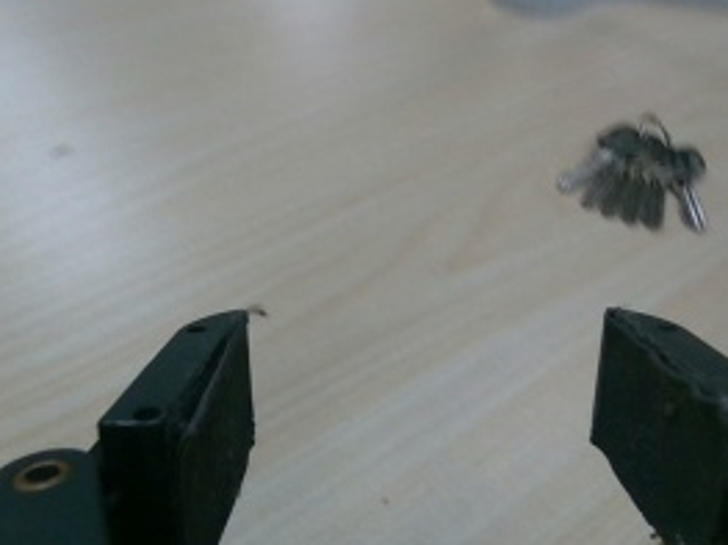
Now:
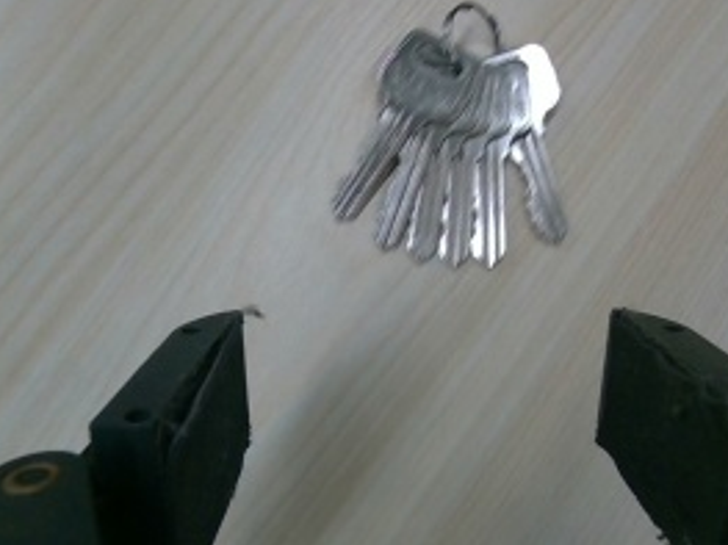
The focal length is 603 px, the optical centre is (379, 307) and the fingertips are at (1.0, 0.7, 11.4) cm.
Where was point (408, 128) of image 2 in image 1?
[615, 157]
